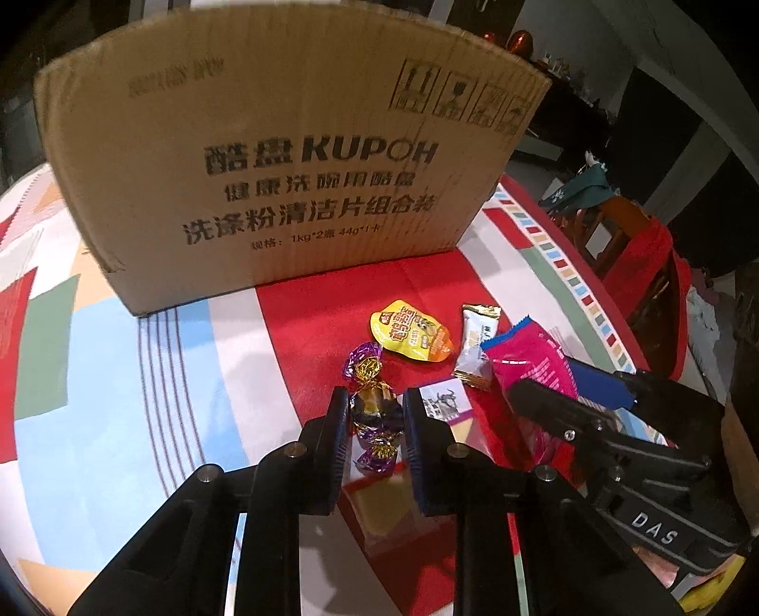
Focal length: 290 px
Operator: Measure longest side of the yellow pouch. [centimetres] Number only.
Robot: 4.6
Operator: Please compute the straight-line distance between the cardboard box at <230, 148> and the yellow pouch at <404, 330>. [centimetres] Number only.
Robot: 11.7
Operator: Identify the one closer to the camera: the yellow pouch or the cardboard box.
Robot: cardboard box
